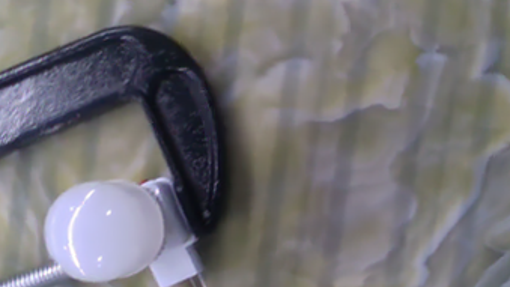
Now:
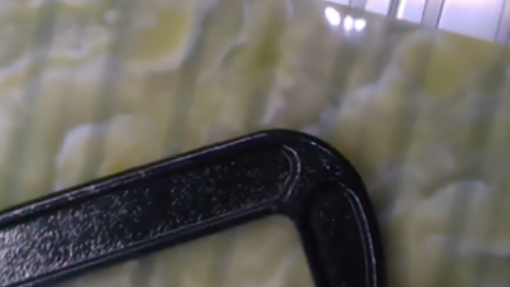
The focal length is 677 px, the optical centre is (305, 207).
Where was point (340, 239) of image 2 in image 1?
[182, 116]
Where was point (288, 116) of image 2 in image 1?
[133, 17]
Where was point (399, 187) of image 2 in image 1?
[236, 70]
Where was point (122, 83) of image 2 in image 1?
out of view
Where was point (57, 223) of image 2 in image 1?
out of view
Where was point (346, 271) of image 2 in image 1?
[190, 142]
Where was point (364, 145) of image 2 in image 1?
[201, 36]
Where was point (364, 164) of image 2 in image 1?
[203, 53]
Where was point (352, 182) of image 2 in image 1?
[187, 65]
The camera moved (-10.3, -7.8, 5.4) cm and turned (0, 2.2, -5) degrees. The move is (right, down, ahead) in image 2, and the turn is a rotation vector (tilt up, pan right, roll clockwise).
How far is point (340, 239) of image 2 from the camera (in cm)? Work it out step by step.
Same point in image 1: (182, 116)
Lens distortion: small
Without the rotation = (182, 116) rotated by (0, -2.2, 5) degrees = (163, 104)
Disparity in x = 163 - 340 = -177 px
Pixels from centre = 163 - 305 = -142 px
Depth = (focal length · move right - pixels from centre · move ahead) / disparity = (677 · (-10.3) - (-142) · 5.4) / (-177) = (-6973.1 - (-766.8)) / (-177) = -6206.3 / (-177) = 35.1 cm
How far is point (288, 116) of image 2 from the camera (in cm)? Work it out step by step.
Same point in image 1: (133, 17)
Lens distortion: small
Without the rotation = (133, 17) rotated by (0, -2.2, 5) degrees = (123, 0)
Disparity in x = 123 - 288 = -165 px
Pixels from centre = 123 - 305 = -182 px
Depth = (focal length · move right - pixels from centre · move ahead) / disparity = (677 · (-10.3) - (-182) · 5.4) / (-165) = (-6973.1 - (-982.8)) / (-165) = -5990.3 / (-165) = 36.3 cm
